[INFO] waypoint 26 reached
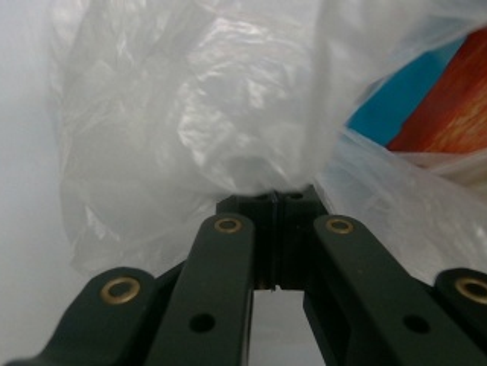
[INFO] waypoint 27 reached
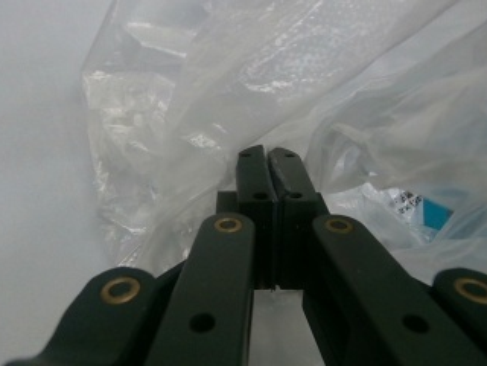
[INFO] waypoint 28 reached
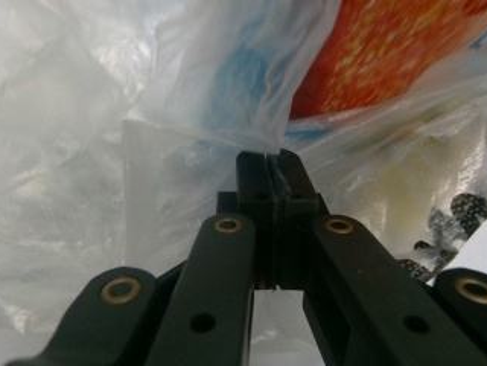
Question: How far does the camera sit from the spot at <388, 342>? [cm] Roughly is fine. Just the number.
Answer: 5

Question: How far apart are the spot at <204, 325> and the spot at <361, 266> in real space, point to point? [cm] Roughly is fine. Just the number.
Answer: 3

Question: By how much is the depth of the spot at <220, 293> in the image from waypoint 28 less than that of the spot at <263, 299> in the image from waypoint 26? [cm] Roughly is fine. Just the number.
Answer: 7

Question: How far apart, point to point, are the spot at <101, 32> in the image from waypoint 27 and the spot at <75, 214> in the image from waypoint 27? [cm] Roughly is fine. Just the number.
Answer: 7

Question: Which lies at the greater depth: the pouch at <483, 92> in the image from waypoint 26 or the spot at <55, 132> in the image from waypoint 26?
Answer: spot at <55, 132> in the image from waypoint 26

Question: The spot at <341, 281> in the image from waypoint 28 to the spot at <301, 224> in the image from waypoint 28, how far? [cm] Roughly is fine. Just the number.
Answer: 2

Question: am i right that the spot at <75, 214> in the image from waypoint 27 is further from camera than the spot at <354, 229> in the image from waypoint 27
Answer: yes

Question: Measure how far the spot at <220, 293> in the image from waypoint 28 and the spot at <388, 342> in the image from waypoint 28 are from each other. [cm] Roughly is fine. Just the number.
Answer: 3

